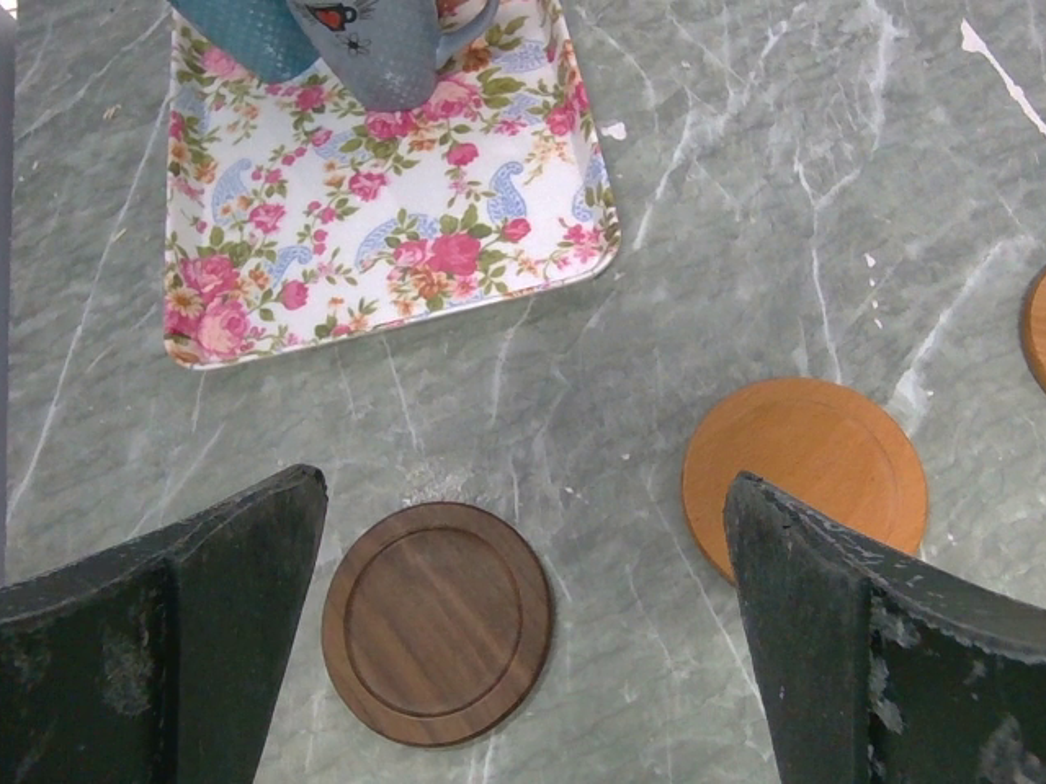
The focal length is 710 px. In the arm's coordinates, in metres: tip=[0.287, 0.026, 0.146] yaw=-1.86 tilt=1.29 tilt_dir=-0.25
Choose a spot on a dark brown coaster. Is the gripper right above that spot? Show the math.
Dark brown coaster: at (437, 603)
Going straight down, the gripper lands at: (586, 578)
Offset right in the picture ~ -0.058 m
Offset up in the picture ~ -0.010 m
Picture right, in the arm's axes = (cos(yaw), sin(yaw)) = (cos(-1.86), sin(-1.86)) = (-0.285, -0.958)
Picture up, in the arm's axes = (-sin(yaw), cos(yaw)) = (0.958, -0.285)
Move = offset right * picture right + offset up * picture up = -0.058 * (-0.285, -0.958) + (-0.010) * (0.958, -0.285) = (0.007, 0.058) m
Target = tip + move = (0.287, 0.026) + (0.007, 0.058) = (0.294, 0.084) m
Distance to move = sqrt(0.007**2 + 0.058**2) = 0.058 m
Lined up (within 0.02 m)? 0.058 >= 0.02, so no
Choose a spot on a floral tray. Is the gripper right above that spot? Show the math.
Floral tray: at (360, 221)
Going straight down, the gripper lands at: (586, 578)
Offset right in the picture ~ -0.108 m
Offset up in the picture ~ 0.171 m
Picture right, in the arm's axes = (cos(yaw), sin(yaw)) = (cos(-1.86), sin(-1.86)) = (-0.285, -0.958)
Picture up, in the arm's axes = (-sin(yaw), cos(yaw)) = (0.958, -0.285)
Move = offset right * picture right + offset up * picture up = -0.108 * (-0.285, -0.958) + 0.171 * (0.958, -0.285) = (0.195, 0.055) m
Target = tip + move = (0.287, 0.026) + (0.195, 0.055) = (0.482, 0.081) m
Distance to move = sqrt(0.195**2 + 0.055**2) = 0.203 m
Lined up (within 0.02 m)? 0.203 >= 0.02, so no
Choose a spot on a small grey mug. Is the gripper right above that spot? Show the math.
Small grey mug: at (384, 48)
Going straight down, the gripper lands at: (586, 578)
Offset right in the picture ~ -0.084 m
Offset up in the picture ~ 0.230 m
Picture right, in the arm's axes = (cos(yaw), sin(yaw)) = (cos(-1.86), sin(-1.86)) = (-0.285, -0.958)
Picture up, in the arm's axes = (-sin(yaw), cos(yaw)) = (0.958, -0.285)
Move = offset right * picture right + offset up * picture up = -0.084 * (-0.285, -0.958) + 0.230 * (0.958, -0.285) = (0.244, 0.015) m
Target = tip + move = (0.287, 0.026) + (0.244, 0.015) = (0.531, 0.041) m
Distance to move = sqrt(0.244**2 + 0.015**2) = 0.244 m
Lined up (within 0.02 m)? 0.244 >= 0.02, so no
